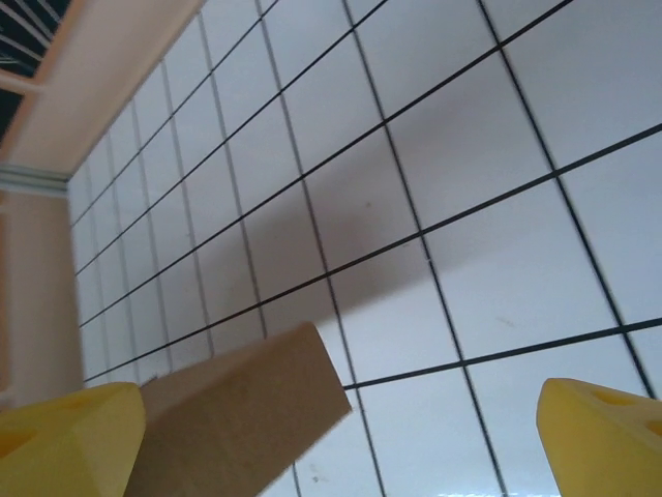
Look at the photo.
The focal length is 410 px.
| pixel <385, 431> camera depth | 33 cm |
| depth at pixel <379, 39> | 35 cm |
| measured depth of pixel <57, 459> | 7 cm |
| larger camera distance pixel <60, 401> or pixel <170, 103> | Pixel <170, 103> |
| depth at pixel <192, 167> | 53 cm |
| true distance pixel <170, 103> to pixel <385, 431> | 51 cm |
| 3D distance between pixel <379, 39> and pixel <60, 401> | 35 cm |
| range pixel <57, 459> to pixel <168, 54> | 63 cm |
